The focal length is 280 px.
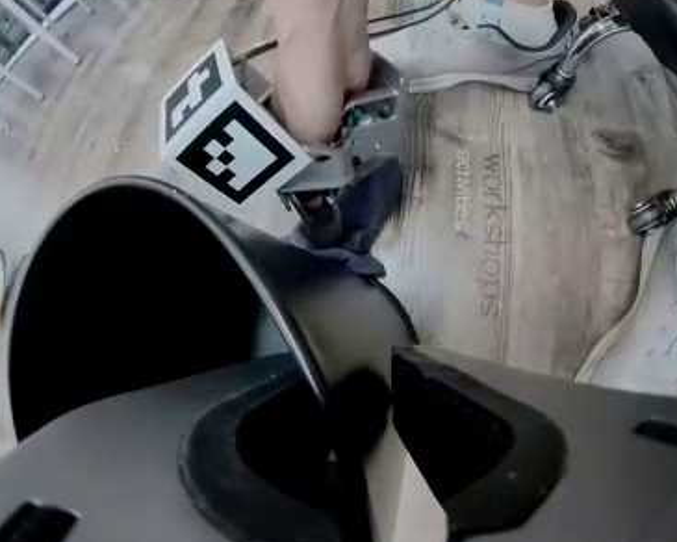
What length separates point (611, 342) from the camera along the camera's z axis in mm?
216

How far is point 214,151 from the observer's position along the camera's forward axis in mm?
147

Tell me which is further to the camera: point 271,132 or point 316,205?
point 316,205

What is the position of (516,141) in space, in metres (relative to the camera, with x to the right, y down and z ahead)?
(0.216, -0.150, 0.274)

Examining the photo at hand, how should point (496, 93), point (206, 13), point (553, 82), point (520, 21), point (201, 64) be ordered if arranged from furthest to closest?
point (206, 13), point (496, 93), point (553, 82), point (520, 21), point (201, 64)

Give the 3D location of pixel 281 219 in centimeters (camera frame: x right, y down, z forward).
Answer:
(-7.5, -6.5, 35.9)

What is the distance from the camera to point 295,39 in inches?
5.24

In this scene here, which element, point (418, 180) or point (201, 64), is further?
point (418, 180)

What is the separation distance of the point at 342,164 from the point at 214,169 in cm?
8.2

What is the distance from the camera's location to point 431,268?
0.29 m

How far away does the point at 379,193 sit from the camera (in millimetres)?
281

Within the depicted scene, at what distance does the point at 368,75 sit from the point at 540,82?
25.3cm

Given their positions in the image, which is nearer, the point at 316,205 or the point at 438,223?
the point at 316,205

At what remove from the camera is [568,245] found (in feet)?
0.81

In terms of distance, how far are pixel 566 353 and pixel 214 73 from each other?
386 mm

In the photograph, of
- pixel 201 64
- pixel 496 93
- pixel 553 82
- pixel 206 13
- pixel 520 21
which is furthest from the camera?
pixel 206 13

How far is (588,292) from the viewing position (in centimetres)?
23.7

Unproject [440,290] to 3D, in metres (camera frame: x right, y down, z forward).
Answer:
(0.108, 0.023, 0.290)

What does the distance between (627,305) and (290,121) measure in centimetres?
38.0

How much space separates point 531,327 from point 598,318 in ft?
0.26

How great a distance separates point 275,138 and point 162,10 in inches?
40.48

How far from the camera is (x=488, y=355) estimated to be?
268 mm

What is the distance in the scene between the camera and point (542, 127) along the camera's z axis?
263mm
